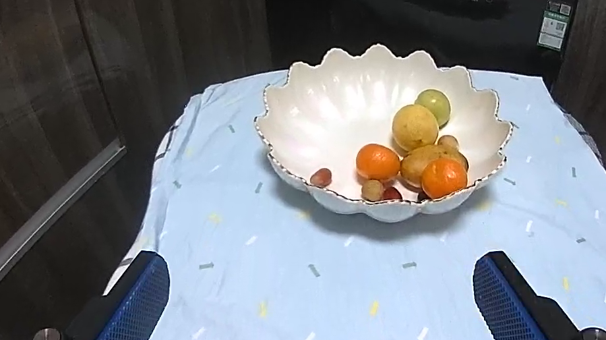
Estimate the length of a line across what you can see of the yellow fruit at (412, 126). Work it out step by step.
Physical size ≈ 5.3 cm
Opposite edges: (391, 134), (436, 119)
Apparent size = √((436 - 391)² + (134 - 119)²) = 47 px
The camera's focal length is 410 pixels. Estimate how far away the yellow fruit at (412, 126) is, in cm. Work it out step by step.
Distance = focal length × physical size / apparent size = 410 × 5.3 / 47 = 46.2 cm
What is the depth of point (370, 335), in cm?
30.8
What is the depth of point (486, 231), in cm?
38.4
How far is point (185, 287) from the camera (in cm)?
34.1
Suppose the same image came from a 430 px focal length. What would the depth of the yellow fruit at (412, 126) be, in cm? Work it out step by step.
Distance = focal length × physical size / apparent size = 430 × 5.3 / 47 = 48.5 cm
